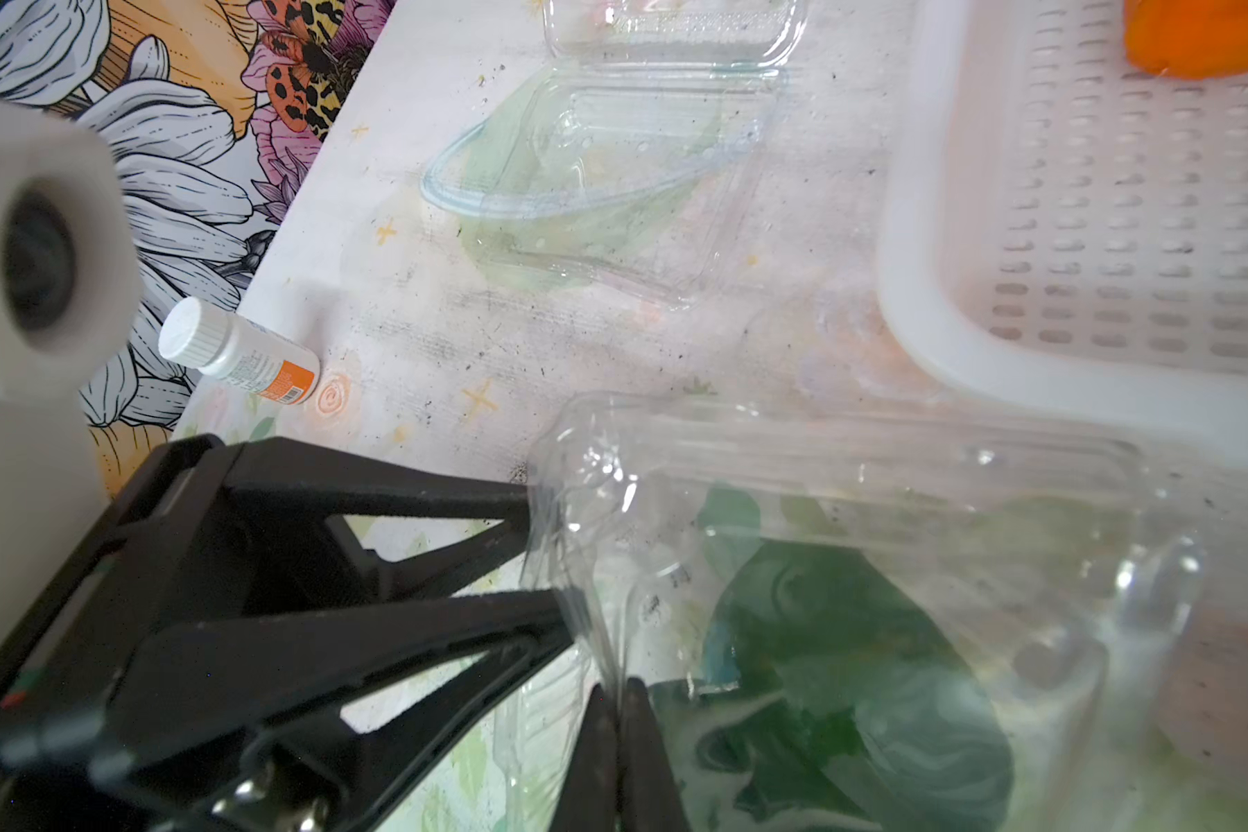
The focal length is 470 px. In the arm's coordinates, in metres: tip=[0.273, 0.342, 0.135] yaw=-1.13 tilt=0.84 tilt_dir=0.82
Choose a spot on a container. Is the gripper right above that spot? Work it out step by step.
Container: at (1086, 249)
Going straight down, the gripper lands at: (724, 640)
Offset right in the picture ≈ 0.154 m
Offset up in the picture ≈ 0.143 m
Picture right, in the arm's axes = (cos(yaw), sin(yaw)) = (cos(-1.13), sin(-1.13)) = (0.427, -0.904)
Picture up, in the arm's axes = (-sin(yaw), cos(yaw)) = (0.904, 0.427)
Move = offset right × picture right + offset up × picture up = 0.154 × (0.427, -0.904) + 0.143 × (0.904, 0.427) = (0.195, -0.078) m
Goal = tip + move = (0.273, 0.342) + (0.195, -0.078) = (0.468, 0.264) m
Length of the move = √(0.195² + (-0.078)²) = 0.210 m
Lined up (within 0.02 m)? 0.210 ≥ 0.02, so no
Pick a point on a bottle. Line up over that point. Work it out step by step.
Bottle: at (212, 339)
Going straight down, the gripper lands at: (724, 640)
Offset right in the picture ≈ -0.290 m
Offset up in the picture ≈ 0.157 m
Picture right, in the arm's axes = (cos(yaw), sin(yaw)) = (cos(-1.13), sin(-1.13)) = (0.427, -0.904)
Picture up, in the arm's axes = (-sin(yaw), cos(yaw)) = (0.904, 0.427)
Move = offset right × picture right + offset up × picture up = -0.290 × (0.427, -0.904) + 0.157 × (0.904, 0.427) = (0.018, 0.329) m
Goal = tip + move = (0.273, 0.342) + (0.018, 0.329) = (0.291, 0.671) m
Length of the move = √(0.018² + 0.329²) = 0.329 m
Already lined up (within 0.02 m)? 0.329 ≥ 0.02, so no
